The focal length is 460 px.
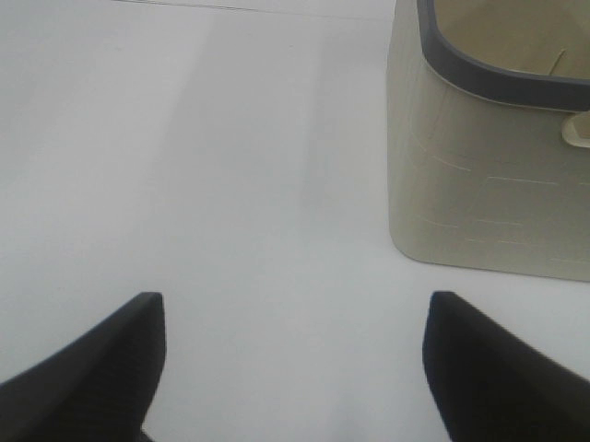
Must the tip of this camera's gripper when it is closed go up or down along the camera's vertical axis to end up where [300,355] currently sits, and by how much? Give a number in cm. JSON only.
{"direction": "down", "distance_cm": 8.3}

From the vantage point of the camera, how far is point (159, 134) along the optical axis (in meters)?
0.491

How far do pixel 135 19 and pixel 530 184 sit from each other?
53.8 centimetres

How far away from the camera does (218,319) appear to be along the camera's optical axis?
0.366 metres

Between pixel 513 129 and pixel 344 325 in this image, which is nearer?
pixel 513 129

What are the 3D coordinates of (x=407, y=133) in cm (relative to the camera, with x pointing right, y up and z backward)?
(8.6, 5.5, -35.1)

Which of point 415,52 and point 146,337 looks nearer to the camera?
point 146,337

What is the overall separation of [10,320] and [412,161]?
13.02 inches

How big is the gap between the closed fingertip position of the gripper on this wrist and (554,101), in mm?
216

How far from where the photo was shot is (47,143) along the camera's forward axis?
0.478 meters

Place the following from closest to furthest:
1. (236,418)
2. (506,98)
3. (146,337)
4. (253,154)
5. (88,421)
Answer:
(88,421), (146,337), (506,98), (236,418), (253,154)

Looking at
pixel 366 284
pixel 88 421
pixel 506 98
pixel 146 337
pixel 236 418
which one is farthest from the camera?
pixel 366 284

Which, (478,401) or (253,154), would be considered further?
(253,154)

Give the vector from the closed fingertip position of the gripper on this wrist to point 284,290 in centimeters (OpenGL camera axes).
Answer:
(-0.9, -4.0, -26.4)

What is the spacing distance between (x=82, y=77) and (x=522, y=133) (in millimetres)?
479

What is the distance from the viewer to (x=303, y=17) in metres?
0.644

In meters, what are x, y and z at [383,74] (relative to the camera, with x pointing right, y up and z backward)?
(0.109, 0.162, -0.572)

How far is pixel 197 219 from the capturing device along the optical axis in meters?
0.426

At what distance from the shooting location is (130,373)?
0.317ft

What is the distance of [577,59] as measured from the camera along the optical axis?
1.618ft

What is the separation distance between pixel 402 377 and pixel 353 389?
0.126 feet

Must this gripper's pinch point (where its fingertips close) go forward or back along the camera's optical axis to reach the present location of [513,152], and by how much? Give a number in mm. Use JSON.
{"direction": "forward", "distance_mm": 170}

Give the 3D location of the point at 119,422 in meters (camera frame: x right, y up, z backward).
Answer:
(-0.035, -0.043, -0.092)

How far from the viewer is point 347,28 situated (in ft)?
2.073

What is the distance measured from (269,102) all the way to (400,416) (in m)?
0.351

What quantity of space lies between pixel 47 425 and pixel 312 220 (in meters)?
0.369

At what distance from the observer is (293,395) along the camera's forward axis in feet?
1.095
